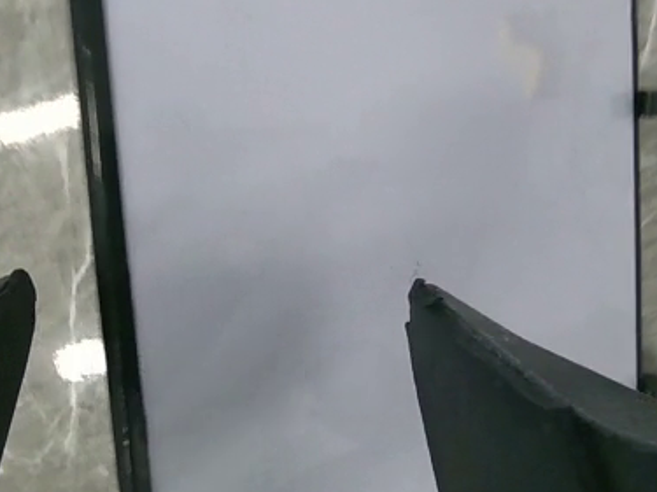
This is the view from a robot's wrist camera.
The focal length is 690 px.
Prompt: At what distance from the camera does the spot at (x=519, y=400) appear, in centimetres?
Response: 9.2

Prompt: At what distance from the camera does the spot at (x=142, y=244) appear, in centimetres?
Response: 36.9

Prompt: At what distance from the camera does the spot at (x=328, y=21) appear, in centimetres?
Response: 35.3

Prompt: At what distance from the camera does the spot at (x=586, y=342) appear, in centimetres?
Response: 38.9

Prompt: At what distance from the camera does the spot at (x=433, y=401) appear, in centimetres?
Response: 13.4

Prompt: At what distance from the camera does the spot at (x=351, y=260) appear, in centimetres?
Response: 37.3

